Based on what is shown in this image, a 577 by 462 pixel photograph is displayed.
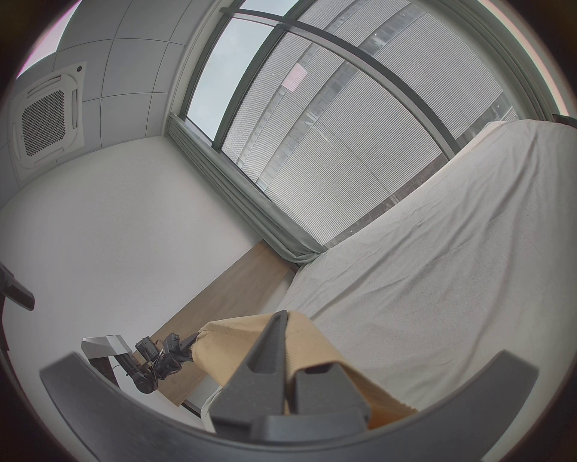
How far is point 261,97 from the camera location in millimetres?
1133

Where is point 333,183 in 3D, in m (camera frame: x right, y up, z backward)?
(0.369, 0.390, -1.211)

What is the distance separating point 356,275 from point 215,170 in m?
1.549

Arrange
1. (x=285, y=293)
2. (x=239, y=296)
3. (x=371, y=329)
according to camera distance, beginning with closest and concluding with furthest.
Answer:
(x=371, y=329) → (x=239, y=296) → (x=285, y=293)

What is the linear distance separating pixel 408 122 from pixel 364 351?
4.302 feet

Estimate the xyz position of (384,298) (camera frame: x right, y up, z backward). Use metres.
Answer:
(0.315, -0.220, -0.433)

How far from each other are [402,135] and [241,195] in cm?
142.5

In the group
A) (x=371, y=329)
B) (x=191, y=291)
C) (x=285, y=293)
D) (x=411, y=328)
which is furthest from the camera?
(x=285, y=293)

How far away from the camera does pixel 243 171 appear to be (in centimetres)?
156.4

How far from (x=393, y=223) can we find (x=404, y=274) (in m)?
0.429

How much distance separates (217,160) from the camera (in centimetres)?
139.2

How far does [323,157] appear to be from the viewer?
3.795 feet

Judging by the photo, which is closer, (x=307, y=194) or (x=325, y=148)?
(x=325, y=148)

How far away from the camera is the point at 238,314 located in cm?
100.0

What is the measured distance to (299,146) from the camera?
1206 mm

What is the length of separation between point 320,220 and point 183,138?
182.3cm

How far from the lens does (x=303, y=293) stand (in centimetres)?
98.4

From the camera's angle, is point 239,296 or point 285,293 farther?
point 285,293

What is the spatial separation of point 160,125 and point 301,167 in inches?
79.45

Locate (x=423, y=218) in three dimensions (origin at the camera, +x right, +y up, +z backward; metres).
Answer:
(0.603, 0.057, -0.553)

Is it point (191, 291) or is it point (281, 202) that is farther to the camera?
point (281, 202)

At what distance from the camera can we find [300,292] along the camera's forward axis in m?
1.030

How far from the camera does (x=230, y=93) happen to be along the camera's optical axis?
3.988ft
